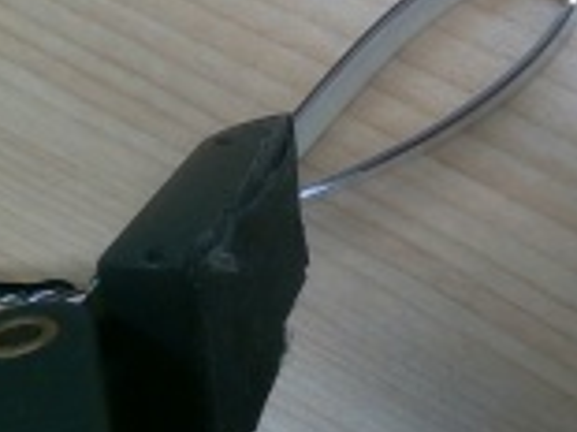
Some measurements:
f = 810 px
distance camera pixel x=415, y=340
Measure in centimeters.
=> roughly 13.9 cm
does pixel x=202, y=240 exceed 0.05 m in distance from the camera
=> yes
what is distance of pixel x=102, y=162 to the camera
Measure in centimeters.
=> roughly 15.8 cm
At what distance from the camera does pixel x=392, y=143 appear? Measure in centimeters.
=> roughly 13.8 cm
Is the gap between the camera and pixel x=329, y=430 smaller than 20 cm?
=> yes
